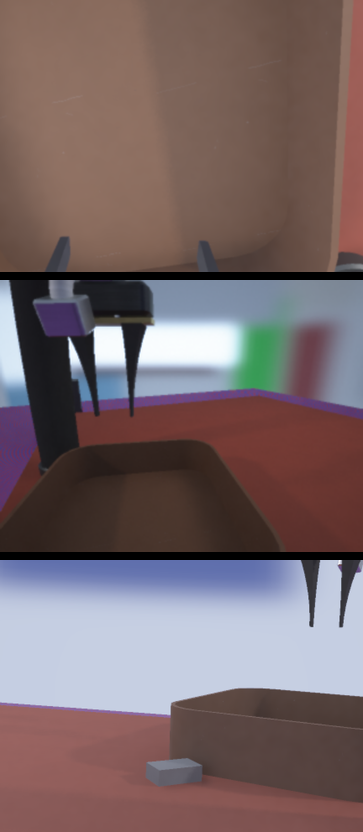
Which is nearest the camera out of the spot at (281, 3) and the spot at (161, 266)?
The spot at (281, 3) is closer to the camera.
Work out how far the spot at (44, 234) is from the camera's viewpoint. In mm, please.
Roughly 289 millimeters.
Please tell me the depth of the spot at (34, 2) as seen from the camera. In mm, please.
That's 227 millimeters.
